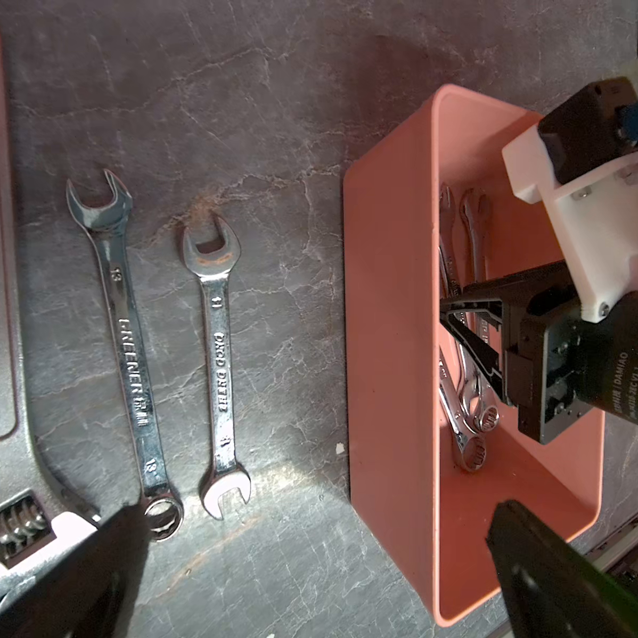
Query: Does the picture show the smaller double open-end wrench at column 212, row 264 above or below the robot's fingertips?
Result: Above
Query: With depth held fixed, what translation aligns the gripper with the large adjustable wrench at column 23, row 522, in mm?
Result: Left: 123mm, down: 50mm
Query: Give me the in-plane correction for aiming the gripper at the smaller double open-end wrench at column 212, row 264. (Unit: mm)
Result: Left: 55mm, up: 27mm
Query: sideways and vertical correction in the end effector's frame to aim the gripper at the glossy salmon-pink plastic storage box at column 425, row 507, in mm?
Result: Right: 49mm, down: 61mm
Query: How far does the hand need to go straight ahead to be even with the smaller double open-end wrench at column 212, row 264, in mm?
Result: Approximately 113mm
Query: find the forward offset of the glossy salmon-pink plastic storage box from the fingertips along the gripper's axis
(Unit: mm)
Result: Approximately 49mm
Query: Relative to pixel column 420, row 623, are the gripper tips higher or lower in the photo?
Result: Higher
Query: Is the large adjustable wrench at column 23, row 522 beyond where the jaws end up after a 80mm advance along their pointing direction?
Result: No
